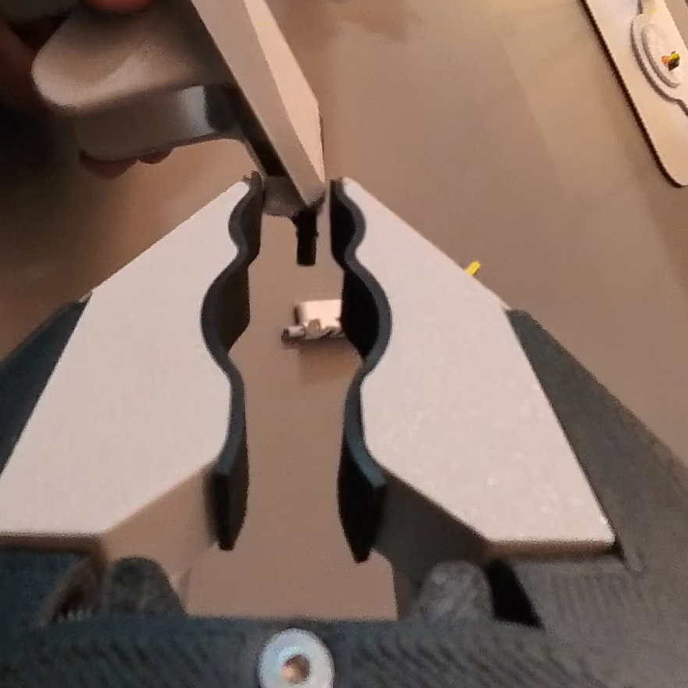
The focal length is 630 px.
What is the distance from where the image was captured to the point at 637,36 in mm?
533

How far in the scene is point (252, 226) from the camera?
11.9 centimetres

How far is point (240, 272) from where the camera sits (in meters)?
0.10

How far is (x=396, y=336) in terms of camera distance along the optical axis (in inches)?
3.58

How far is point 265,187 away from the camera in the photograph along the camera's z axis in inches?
5.80

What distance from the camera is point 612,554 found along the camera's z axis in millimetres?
69

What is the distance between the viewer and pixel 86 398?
7.9cm

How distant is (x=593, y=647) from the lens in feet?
0.20
